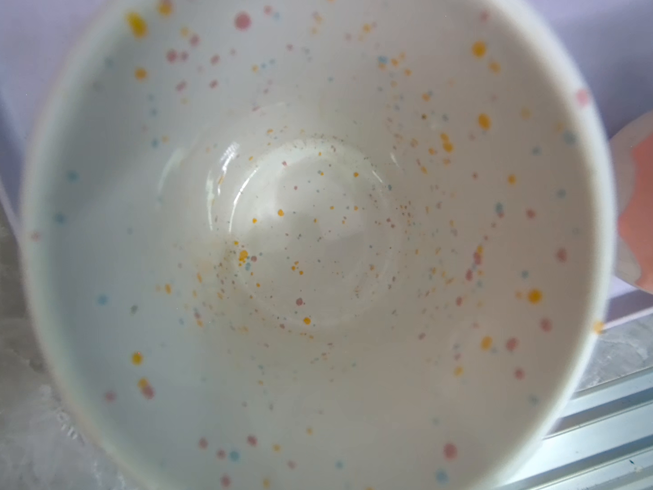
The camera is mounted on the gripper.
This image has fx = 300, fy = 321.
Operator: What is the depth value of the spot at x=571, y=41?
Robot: 15.4 centimeters
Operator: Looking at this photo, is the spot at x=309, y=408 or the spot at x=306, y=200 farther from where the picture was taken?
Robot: the spot at x=306, y=200
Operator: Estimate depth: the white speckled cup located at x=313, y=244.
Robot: 13.2 centimeters
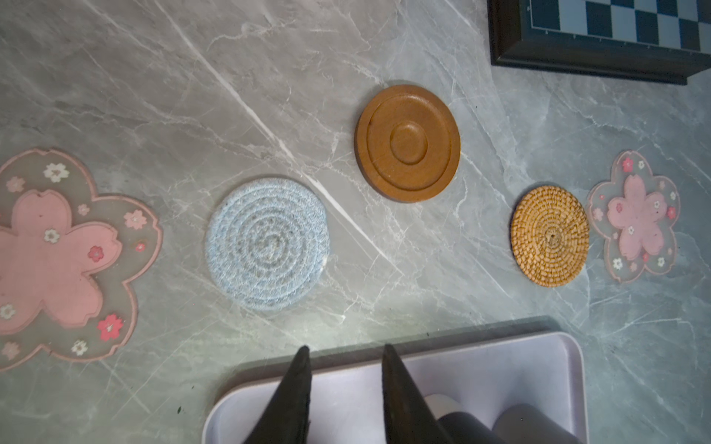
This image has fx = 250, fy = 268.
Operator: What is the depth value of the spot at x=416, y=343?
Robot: 24.8 centimeters
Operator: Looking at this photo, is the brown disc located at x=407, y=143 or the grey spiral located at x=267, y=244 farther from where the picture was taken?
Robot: the brown disc
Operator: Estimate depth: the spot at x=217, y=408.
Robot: 19.7 centimeters
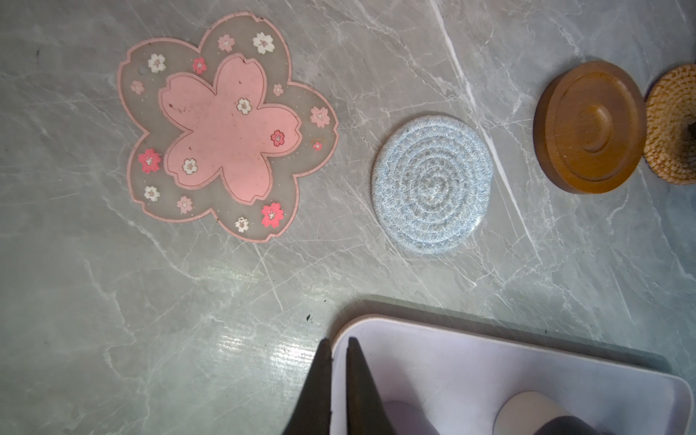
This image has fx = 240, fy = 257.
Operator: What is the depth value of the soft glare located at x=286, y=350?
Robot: 19.7 centimeters
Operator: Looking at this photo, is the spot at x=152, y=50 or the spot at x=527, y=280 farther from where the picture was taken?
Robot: the spot at x=527, y=280
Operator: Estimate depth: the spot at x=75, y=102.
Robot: 16.6 centimeters
